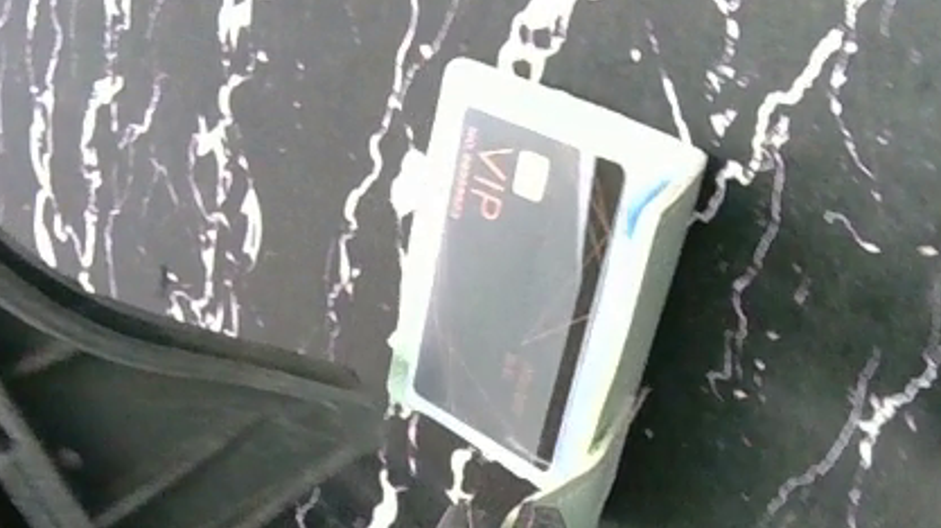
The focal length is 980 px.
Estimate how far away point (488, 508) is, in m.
0.297
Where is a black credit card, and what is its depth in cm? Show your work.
Location: (531, 192)
Opposite edges: (475, 428), (546, 136)
Size in the image = √((546 - 475)² + (428 - 136)²) = 301 px
Physical size ≈ 8.3 cm
Depth = focal length × physical size / size in the image = 980 × 8.3 / 301 = 27.0 cm
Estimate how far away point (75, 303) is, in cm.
23.5
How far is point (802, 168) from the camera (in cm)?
21.2
